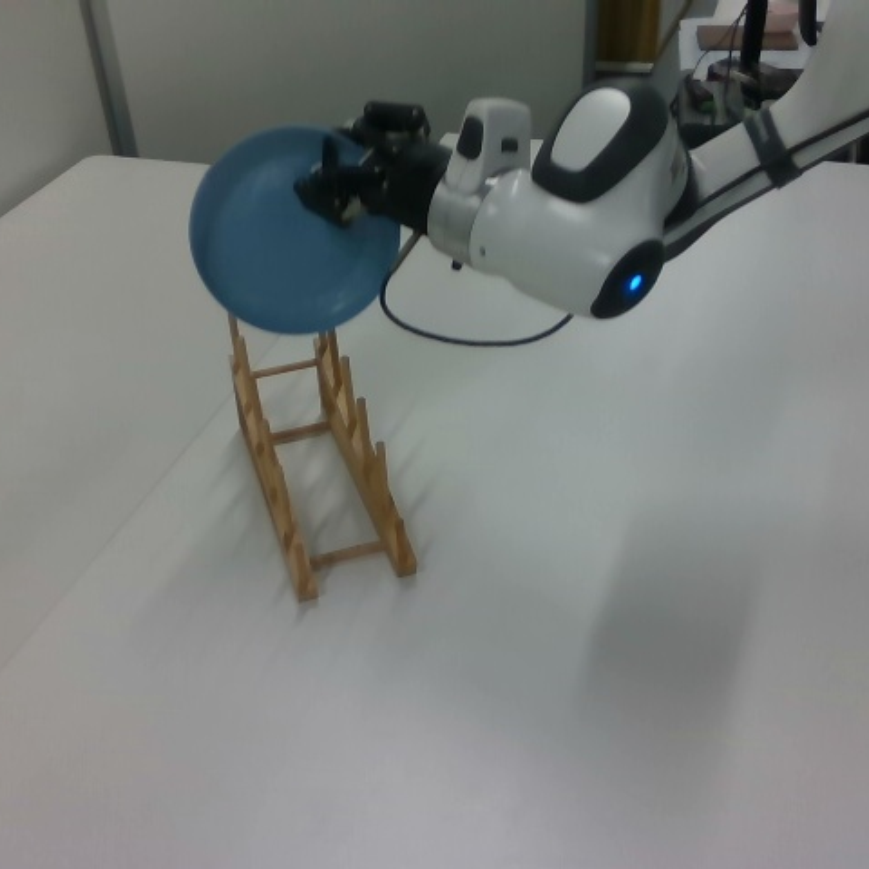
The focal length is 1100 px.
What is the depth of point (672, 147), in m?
0.84
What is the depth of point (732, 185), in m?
0.90
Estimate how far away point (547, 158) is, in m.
0.83
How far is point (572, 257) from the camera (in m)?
0.81
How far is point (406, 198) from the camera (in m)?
0.91
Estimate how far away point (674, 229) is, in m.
0.91
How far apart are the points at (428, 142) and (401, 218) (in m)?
0.07
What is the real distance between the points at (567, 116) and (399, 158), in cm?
15.0
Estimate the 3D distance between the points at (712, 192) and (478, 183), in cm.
20.3
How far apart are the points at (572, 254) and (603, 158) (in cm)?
7.4
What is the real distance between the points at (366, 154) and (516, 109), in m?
0.15
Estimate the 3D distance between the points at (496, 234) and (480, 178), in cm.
4.7
